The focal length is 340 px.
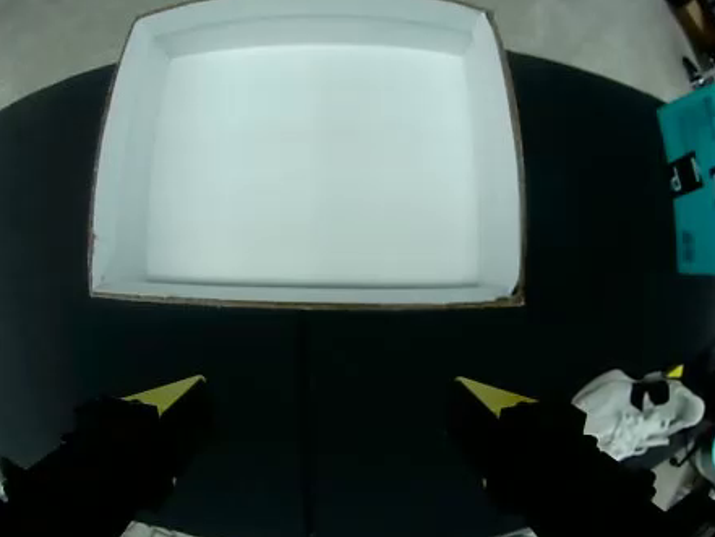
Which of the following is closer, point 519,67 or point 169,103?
point 169,103

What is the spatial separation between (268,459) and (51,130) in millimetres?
554

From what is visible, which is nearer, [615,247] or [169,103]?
[169,103]

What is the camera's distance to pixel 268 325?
13.69 inches

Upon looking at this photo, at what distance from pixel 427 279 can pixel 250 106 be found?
0.889 ft

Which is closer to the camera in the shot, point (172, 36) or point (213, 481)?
point (172, 36)

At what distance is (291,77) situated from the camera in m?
0.34

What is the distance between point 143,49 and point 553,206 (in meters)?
0.51

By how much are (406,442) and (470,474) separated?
0.373 ft

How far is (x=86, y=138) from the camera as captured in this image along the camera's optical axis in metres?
0.33

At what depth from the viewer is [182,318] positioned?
34.1 centimetres

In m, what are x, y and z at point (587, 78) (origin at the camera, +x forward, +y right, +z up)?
(0.366, 0.350, 0.274)

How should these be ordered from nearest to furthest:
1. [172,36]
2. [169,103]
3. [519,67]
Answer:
[172,36] < [169,103] < [519,67]

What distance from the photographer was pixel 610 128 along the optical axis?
14.53 inches

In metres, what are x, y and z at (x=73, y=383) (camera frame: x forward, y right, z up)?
(0.333, -0.388, -0.167)

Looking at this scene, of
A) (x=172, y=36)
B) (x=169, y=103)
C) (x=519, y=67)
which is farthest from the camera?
(x=519, y=67)

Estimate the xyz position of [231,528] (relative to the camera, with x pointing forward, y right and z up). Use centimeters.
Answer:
(35.4, -16.8, -36.7)

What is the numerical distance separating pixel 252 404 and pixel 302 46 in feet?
1.37

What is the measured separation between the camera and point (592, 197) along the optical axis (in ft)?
1.21

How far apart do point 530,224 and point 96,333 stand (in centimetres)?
54.8

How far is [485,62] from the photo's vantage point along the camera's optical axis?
290 mm

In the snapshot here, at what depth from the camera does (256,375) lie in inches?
13.73

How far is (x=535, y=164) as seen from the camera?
1.187 feet
